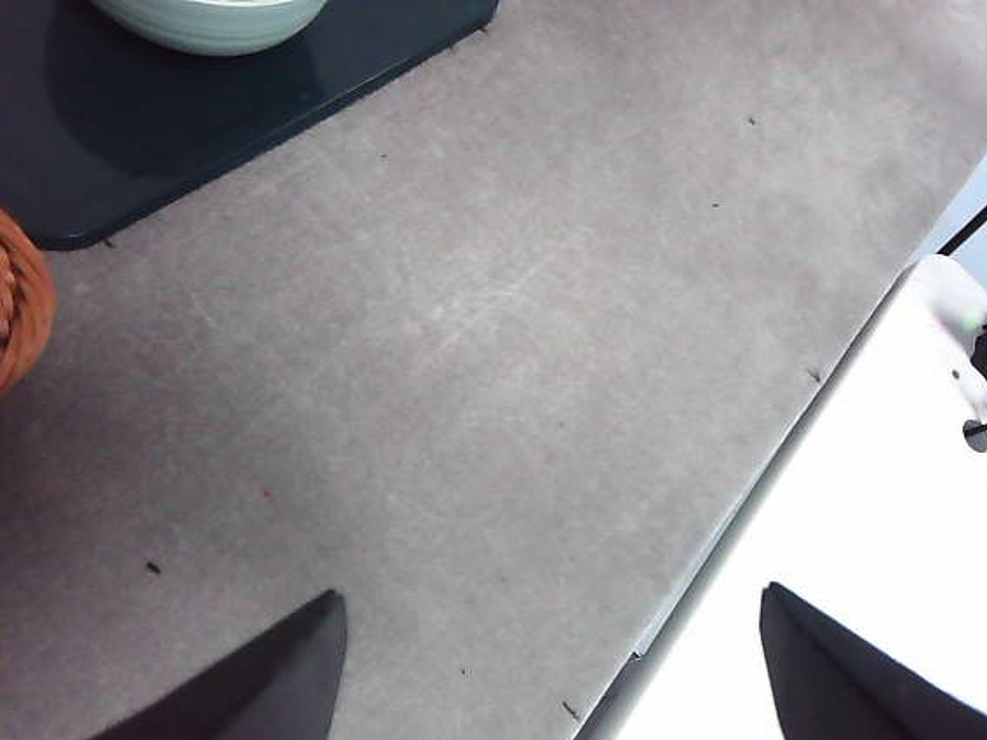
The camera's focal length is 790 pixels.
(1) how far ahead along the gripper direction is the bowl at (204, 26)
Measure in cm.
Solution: 21.6
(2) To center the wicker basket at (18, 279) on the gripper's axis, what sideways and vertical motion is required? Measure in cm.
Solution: 14.8 left, then 3.1 up
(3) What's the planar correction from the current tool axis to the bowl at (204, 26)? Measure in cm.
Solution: 12.9 left, then 10.3 up
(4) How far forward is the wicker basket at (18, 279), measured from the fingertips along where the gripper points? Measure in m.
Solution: 0.112
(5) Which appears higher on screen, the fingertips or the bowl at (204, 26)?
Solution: the bowl at (204, 26)
